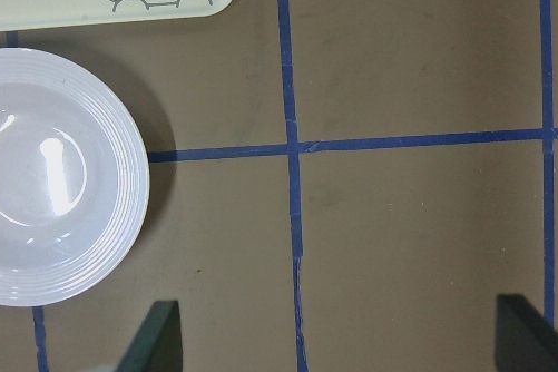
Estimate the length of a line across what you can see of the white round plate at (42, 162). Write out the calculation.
Real size ~ 22.2 cm
Edges: (43, 52), (43, 304)
Size in the image = 304 - 52 = 252 px
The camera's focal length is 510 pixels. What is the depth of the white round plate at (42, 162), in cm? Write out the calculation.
Depth = focal length * real size / size in the image = 510 * 22.2 / 252 = 44.9 cm
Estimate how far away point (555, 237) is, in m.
0.49
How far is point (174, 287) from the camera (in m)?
0.48
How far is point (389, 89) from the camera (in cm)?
47.4
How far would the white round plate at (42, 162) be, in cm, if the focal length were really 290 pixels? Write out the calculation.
Depth = focal length * real size / size in the image = 290 * 22.2 / 252 = 25.5 cm
